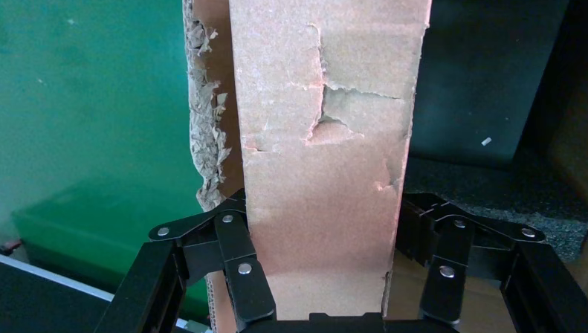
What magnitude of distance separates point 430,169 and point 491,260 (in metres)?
0.27

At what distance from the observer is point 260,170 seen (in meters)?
0.11

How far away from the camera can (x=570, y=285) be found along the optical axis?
8.7cm

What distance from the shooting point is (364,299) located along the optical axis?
13.2 cm

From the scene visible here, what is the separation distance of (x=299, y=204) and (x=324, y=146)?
2.4cm

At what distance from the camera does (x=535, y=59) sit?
313 millimetres

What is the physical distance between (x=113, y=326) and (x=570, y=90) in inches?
18.10

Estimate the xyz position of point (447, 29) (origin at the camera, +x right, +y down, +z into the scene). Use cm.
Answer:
(16.0, -14.2, 33.0)

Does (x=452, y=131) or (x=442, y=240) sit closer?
(x=442, y=240)

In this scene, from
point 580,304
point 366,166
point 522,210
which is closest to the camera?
point 580,304

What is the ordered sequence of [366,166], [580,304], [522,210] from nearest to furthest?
1. [580,304]
2. [366,166]
3. [522,210]

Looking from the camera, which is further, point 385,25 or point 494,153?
point 494,153

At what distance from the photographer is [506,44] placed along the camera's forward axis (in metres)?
0.32

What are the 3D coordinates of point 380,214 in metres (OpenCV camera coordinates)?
(0.032, 0.018, 0.117)

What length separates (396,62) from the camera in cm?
9.9

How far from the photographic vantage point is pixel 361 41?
0.10 meters

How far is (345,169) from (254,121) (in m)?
0.04

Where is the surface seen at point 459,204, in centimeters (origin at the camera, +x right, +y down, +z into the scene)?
(15.8, 3.7, 30.5)

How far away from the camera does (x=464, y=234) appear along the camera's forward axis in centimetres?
11.0

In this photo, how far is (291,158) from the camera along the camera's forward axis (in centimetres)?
11.2

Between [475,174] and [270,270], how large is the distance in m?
0.31

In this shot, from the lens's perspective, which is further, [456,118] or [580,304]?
[456,118]

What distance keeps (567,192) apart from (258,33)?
1.188ft
